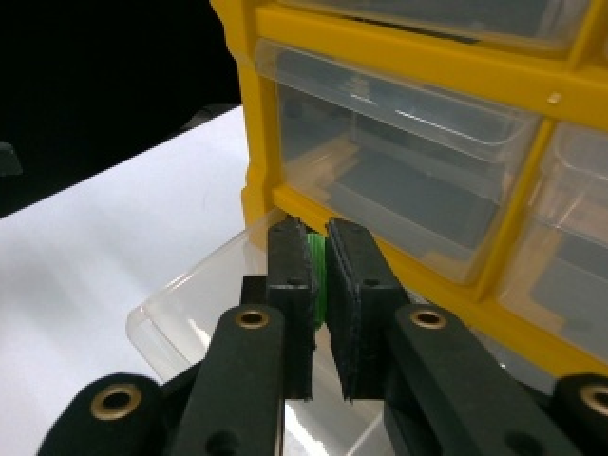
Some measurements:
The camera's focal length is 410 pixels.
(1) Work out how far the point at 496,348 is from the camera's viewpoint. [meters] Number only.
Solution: 0.177
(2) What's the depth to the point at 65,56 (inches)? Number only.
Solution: 25.8
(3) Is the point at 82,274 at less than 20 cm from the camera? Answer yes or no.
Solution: No.
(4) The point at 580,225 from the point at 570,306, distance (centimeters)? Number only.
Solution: 3.5
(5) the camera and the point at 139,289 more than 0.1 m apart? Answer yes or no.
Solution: Yes.
